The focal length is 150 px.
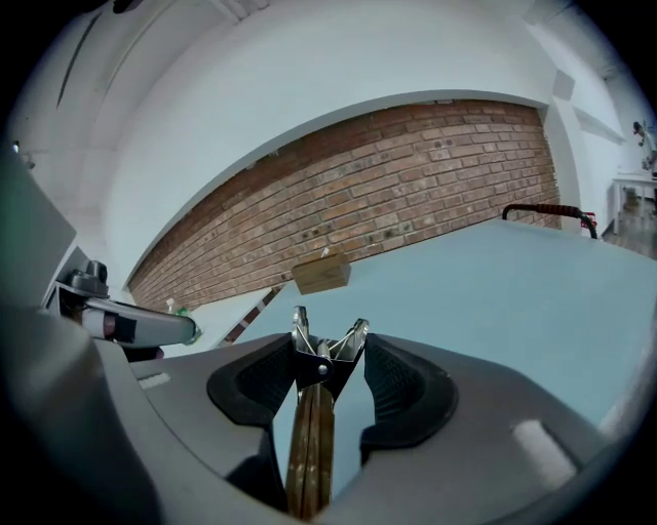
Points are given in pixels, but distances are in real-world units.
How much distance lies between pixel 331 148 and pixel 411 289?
0.684m

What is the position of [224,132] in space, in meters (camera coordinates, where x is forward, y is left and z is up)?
(0.540, 0.516, 0.621)

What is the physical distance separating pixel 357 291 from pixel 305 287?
0.672 feet

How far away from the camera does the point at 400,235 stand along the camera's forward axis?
692 millimetres

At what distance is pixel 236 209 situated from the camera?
78.1cm

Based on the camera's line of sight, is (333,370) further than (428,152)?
No

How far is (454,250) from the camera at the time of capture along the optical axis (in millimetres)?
465

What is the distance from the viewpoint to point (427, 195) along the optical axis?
0.621 m

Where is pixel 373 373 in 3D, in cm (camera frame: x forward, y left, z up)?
(8.0, -2.7, -7.0)

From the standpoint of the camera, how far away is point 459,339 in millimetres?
189

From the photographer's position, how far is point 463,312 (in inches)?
9.14

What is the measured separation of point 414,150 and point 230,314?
46.36 inches

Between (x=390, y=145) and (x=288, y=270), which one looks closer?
(x=390, y=145)

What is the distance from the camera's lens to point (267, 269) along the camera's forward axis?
85.0 centimetres

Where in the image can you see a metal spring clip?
[313, 432]

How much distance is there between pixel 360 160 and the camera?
2.063 feet

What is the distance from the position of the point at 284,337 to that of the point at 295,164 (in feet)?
2.599

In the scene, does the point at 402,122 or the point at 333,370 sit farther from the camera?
the point at 402,122
